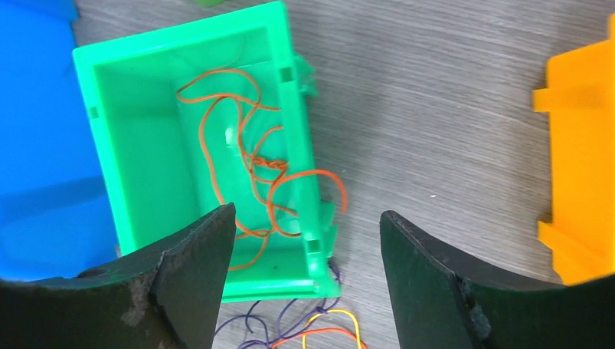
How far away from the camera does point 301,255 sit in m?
0.250

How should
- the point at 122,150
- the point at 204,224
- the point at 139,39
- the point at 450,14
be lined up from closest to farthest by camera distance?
the point at 204,224, the point at 139,39, the point at 122,150, the point at 450,14

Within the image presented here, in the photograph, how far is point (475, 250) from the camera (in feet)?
0.786

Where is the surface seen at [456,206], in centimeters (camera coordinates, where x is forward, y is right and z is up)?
(23.7, 10.8, -2.3)

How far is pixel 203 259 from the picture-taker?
0.108 metres

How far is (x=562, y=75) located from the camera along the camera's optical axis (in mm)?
190

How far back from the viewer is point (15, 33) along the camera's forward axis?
21.6 cm

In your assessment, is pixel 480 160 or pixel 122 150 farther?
pixel 480 160

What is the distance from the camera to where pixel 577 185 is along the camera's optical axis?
0.610 ft

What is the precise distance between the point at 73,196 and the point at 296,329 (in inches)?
7.68

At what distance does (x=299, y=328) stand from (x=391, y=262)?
180 millimetres

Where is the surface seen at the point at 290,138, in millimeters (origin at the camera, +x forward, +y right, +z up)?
(168, -8, 18)

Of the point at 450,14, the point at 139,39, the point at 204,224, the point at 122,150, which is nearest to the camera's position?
the point at 204,224

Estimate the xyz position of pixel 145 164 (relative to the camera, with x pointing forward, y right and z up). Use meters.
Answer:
(0.213, -0.104, 0.006)

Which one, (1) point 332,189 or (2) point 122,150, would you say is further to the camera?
(1) point 332,189

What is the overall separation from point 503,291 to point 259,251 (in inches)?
8.81

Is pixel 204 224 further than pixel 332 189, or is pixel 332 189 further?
pixel 332 189

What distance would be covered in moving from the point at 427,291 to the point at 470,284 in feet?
0.079

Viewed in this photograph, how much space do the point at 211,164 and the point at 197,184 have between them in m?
0.022

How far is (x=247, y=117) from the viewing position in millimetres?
245

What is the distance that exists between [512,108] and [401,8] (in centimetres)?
10.1

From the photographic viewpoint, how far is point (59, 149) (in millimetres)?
227

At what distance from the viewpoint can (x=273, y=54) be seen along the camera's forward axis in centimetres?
16.2
